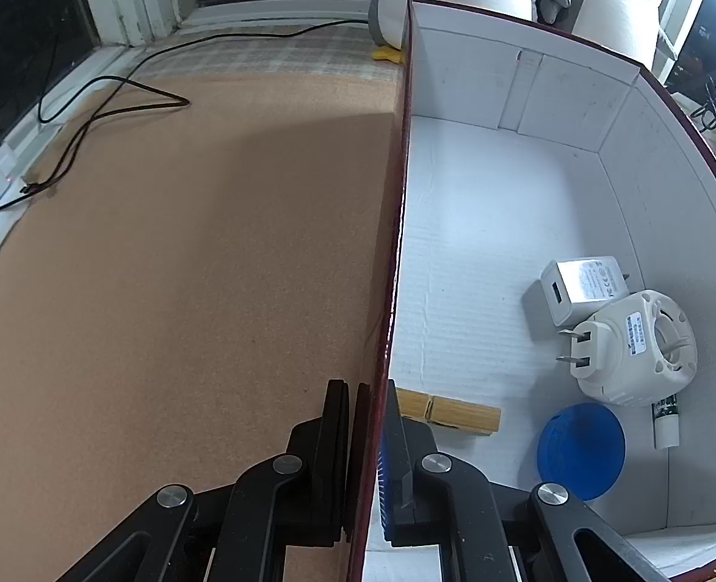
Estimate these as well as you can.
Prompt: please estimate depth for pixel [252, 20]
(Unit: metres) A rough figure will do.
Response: Maybe 0.41 m.

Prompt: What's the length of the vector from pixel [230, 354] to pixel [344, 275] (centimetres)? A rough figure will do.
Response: Looks like 8 cm.

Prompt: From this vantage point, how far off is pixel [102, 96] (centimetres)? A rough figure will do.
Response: It's roughly 33 cm from the lens.

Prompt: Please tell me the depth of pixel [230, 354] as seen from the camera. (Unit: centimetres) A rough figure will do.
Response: The depth is 18 cm.

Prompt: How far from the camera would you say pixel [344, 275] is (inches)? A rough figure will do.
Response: Around 8 in.

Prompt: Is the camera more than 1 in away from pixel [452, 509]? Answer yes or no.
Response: Yes

